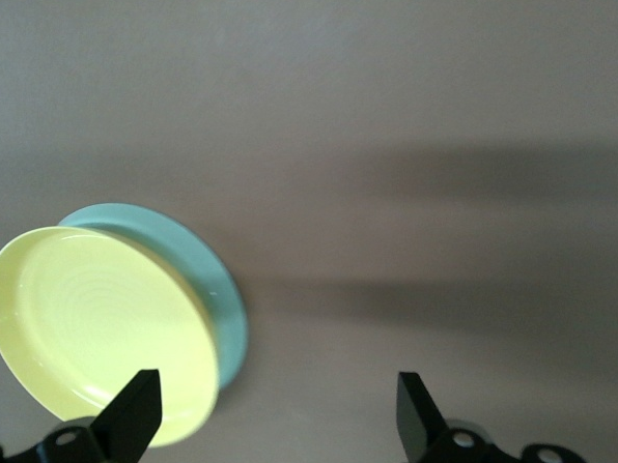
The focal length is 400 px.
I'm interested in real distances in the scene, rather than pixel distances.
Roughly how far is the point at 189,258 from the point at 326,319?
0.352 ft

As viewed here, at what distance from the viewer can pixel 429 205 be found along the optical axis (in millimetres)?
246

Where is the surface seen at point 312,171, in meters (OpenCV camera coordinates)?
(0.002, -0.038, 0.254)

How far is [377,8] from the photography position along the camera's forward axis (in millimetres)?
218

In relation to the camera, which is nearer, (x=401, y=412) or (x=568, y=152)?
(x=401, y=412)

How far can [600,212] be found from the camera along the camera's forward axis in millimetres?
227

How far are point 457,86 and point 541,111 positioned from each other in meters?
0.047

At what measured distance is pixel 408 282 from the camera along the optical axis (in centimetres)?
26.6

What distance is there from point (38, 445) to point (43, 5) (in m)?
0.273

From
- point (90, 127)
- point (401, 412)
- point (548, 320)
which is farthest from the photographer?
point (90, 127)

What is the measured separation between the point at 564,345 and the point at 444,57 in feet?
0.647

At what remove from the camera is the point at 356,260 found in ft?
0.880

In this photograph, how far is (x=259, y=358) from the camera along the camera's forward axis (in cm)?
31.1

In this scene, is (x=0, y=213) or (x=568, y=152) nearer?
(x=568, y=152)

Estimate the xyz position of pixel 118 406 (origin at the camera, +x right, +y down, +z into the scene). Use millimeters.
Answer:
(-58, 53, 121)

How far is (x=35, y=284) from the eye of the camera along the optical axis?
322 millimetres

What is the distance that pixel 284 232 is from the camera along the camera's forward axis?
0.893 ft

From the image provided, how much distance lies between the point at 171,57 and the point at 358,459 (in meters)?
0.331

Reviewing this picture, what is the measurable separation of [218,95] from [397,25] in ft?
0.373

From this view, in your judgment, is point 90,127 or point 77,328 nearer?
point 90,127

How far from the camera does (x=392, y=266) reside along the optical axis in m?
0.264

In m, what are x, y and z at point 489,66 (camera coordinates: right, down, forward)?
(0.098, -0.089, 0.216)

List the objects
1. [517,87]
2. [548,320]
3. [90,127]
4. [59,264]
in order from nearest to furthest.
[517,87]
[548,320]
[90,127]
[59,264]
